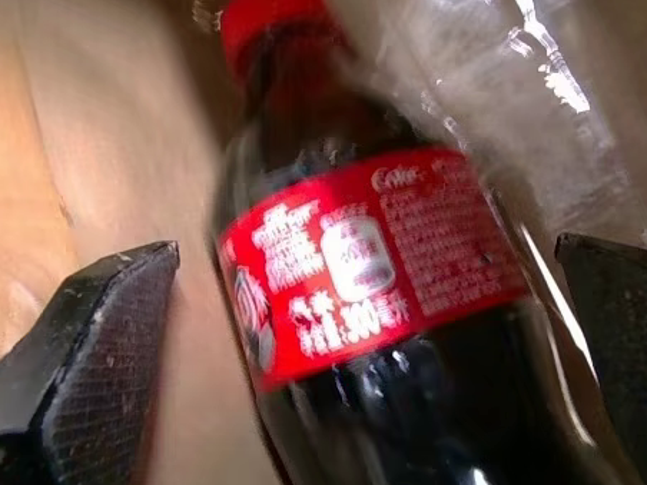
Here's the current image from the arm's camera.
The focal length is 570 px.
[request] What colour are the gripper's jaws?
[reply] Black
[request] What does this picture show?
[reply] A close-up, slightly blurred view of a cola bottle with a red cap and red label between two dark gripper jaws, with clear shiny plastic beside it.
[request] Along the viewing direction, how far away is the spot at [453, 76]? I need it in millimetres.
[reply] 156 mm
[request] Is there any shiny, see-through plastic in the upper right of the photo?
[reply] Yes, there is
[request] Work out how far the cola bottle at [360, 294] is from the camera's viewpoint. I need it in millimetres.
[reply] 96 mm
